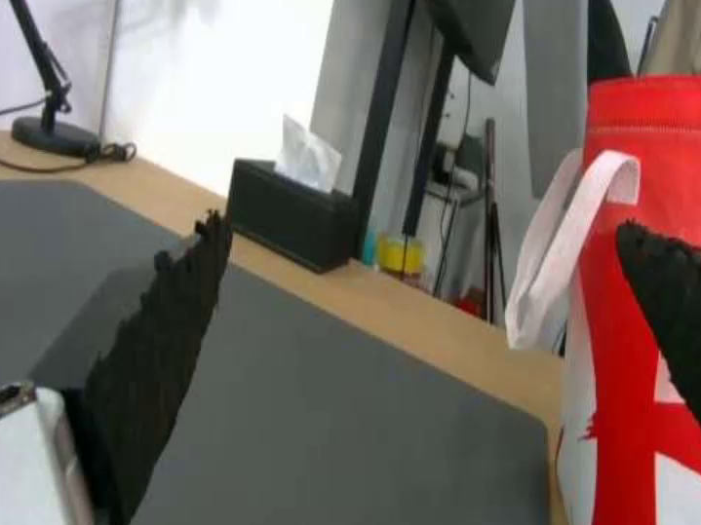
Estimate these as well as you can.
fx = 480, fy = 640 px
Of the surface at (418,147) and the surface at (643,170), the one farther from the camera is the surface at (418,147).
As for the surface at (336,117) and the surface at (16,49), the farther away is the surface at (16,49).
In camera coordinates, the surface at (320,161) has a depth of 33 inches.
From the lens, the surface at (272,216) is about 32 inches away.
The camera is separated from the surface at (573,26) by 59 inches.
